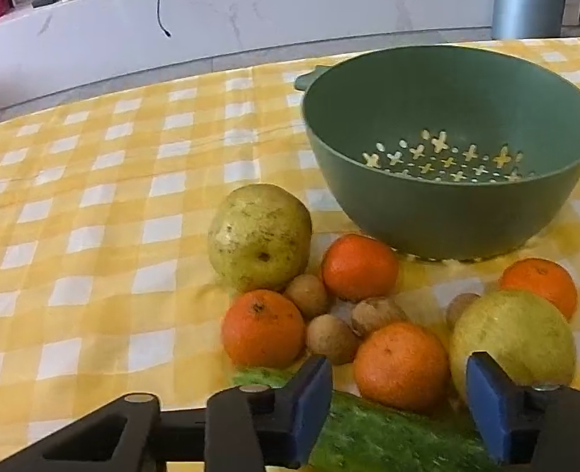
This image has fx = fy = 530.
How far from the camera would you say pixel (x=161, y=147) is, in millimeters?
472 millimeters.

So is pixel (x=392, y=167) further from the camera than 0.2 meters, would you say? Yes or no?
Yes

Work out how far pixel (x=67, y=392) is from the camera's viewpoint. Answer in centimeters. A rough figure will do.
Approximately 28 centimeters.

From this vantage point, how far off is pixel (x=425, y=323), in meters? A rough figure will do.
0.29 meters or so.

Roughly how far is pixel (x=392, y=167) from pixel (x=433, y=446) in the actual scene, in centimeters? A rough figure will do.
Somewhere around 25 centimeters.

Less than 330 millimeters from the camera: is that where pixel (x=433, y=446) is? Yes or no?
Yes

